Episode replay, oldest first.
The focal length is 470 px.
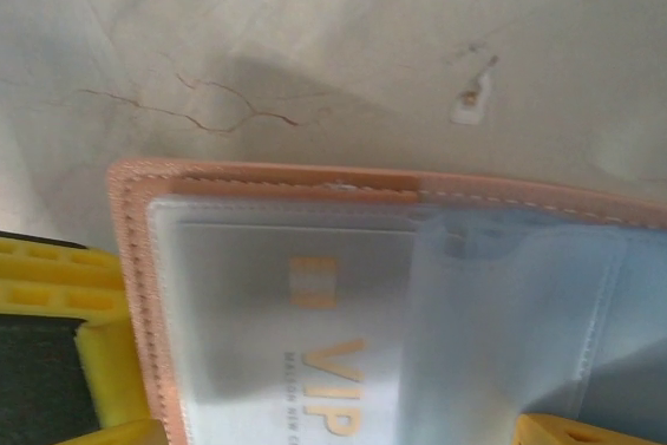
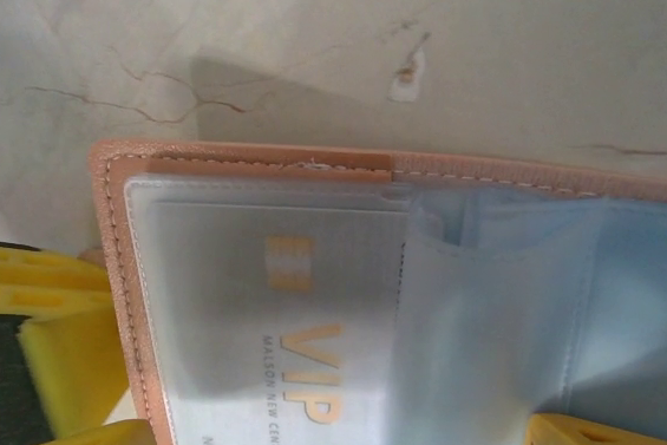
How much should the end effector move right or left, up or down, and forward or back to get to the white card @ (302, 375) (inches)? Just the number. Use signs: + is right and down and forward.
[-0.3, -0.5, 0.2]
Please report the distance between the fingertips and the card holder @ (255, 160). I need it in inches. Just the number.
2.2
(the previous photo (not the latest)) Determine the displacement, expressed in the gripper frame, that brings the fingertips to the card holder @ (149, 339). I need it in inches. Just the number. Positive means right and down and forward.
[-1.5, -0.8, 0.3]
